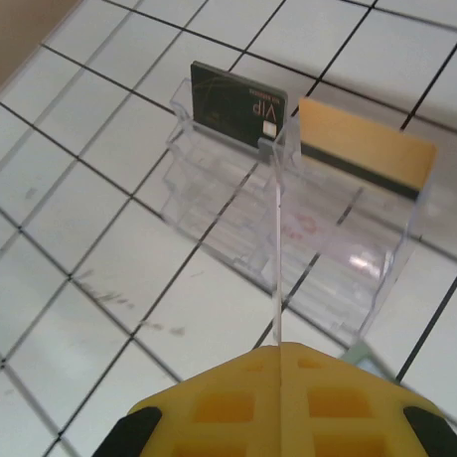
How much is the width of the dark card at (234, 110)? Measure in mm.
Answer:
About 45 mm, judging by the image.
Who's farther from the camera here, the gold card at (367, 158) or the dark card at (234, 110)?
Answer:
The dark card, by depth.
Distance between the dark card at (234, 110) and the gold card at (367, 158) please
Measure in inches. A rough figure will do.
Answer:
Estimated: 4 in.
